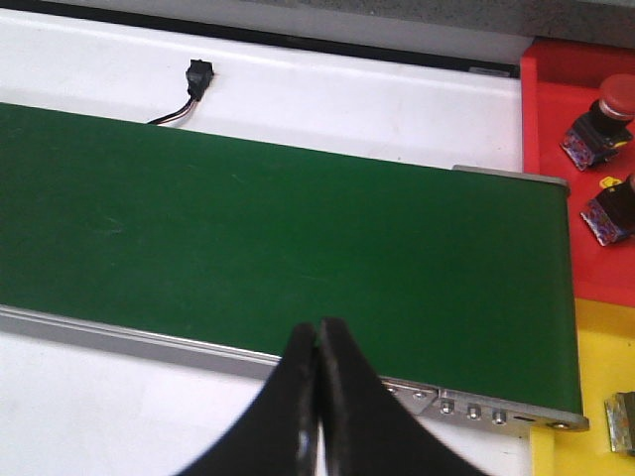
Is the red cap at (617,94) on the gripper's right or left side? right
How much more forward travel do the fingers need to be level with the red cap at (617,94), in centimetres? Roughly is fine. 27 cm
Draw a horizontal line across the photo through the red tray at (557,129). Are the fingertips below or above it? below
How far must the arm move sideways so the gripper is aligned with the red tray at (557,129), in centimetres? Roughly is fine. right by 21 cm
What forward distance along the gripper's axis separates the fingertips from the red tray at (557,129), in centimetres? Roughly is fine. 35 cm
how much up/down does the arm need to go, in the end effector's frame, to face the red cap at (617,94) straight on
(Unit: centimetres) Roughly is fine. up by 4 cm
